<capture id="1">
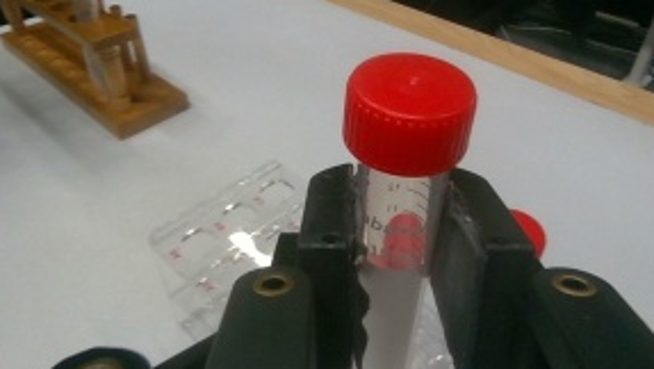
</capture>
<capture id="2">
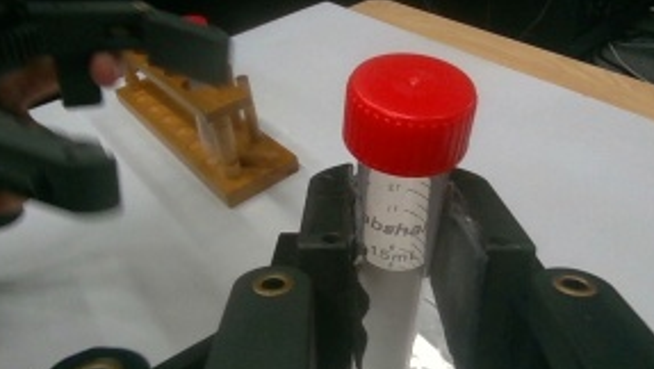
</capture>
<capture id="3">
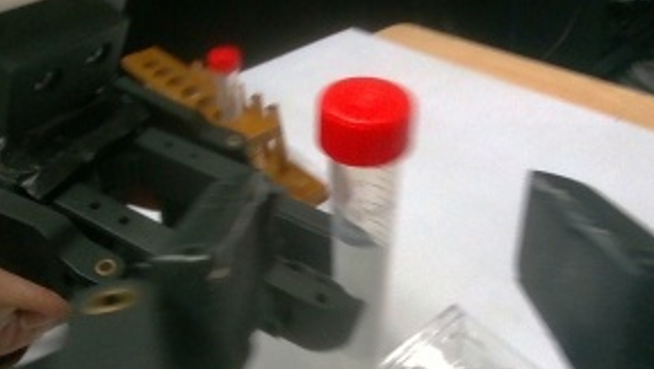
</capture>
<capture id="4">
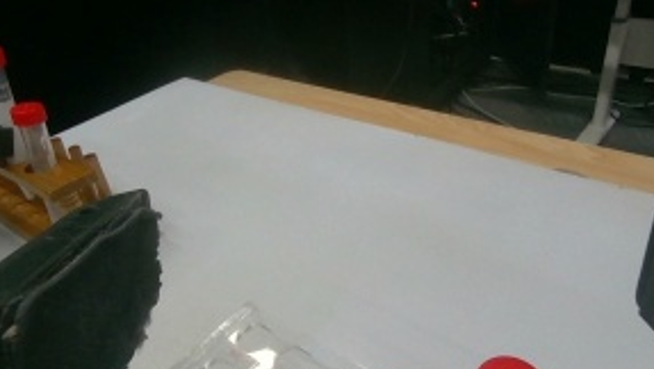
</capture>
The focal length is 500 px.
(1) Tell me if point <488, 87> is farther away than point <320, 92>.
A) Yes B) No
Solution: A)
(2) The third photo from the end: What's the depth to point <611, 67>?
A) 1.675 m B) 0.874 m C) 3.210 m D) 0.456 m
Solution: A)
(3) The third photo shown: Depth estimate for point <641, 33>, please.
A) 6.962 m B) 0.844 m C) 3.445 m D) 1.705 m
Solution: D)
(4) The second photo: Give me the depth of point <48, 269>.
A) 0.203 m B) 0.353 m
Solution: B)
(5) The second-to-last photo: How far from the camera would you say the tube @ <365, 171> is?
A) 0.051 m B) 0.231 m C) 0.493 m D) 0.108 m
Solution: D)
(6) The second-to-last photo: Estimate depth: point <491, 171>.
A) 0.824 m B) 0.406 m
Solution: B)
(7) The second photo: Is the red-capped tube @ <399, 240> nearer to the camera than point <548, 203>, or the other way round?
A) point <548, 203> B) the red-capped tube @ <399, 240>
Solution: B)
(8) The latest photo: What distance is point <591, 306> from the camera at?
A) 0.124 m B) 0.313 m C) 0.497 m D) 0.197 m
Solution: B)
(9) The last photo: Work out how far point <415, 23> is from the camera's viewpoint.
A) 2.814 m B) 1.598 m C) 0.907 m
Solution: B)
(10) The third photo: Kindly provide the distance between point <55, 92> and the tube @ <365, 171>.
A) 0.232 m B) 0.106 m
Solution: B)
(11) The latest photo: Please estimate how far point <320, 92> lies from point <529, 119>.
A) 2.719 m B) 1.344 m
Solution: B)
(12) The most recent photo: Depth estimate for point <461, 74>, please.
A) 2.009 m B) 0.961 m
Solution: A)
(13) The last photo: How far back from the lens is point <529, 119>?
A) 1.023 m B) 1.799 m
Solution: B)
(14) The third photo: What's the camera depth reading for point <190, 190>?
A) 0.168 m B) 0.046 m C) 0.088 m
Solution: A)
